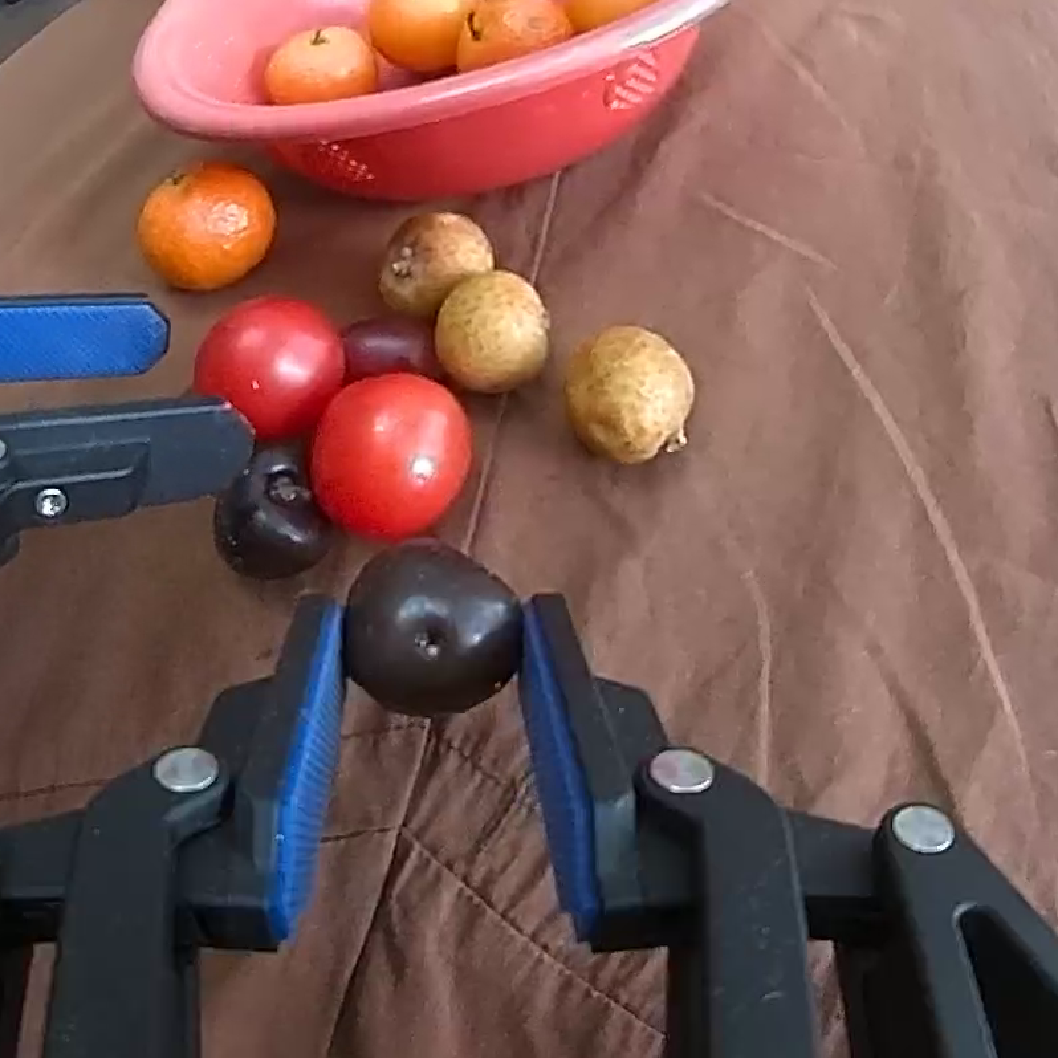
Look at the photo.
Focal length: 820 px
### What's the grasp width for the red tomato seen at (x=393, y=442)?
3.0cm

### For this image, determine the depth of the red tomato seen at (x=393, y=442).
15.3cm

